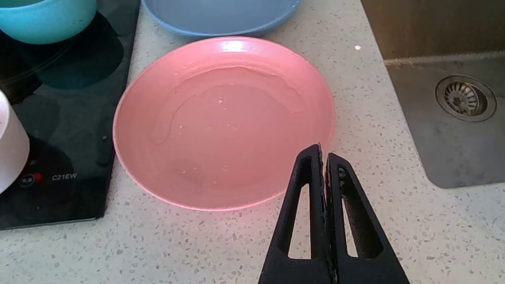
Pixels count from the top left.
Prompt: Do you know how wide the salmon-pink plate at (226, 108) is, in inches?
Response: About 7.6 inches

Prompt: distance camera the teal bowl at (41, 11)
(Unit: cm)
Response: About 36.0 centimetres

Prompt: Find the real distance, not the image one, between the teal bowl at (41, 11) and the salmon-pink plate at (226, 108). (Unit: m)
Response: About 0.231 metres

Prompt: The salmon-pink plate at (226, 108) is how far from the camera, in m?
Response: About 0.342 metres

